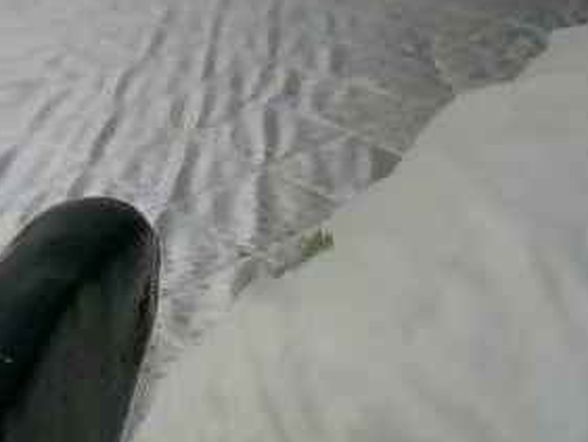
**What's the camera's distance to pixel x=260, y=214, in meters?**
Around 0.622 m.

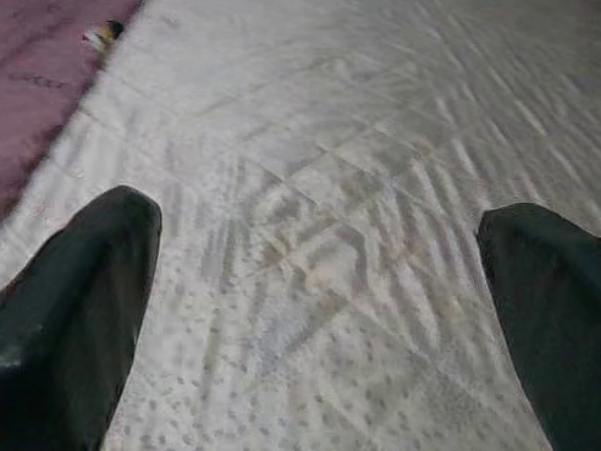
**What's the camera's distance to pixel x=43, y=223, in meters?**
Around 0.549 m.

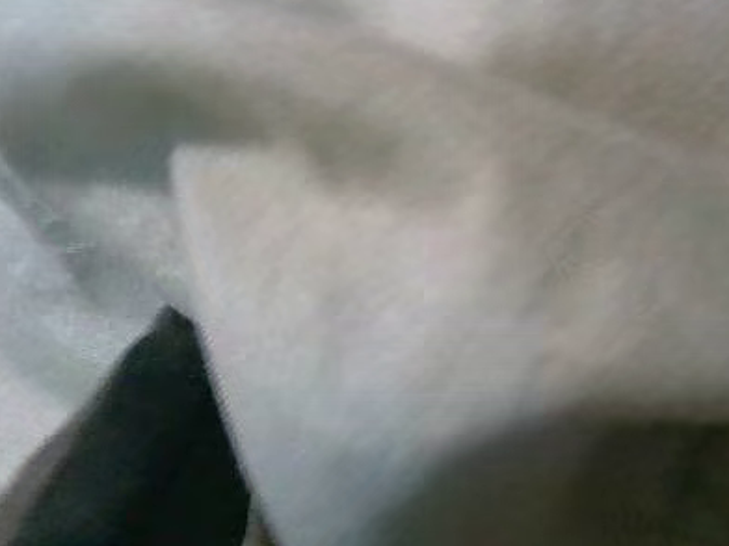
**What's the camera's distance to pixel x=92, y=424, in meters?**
Around 0.062 m.

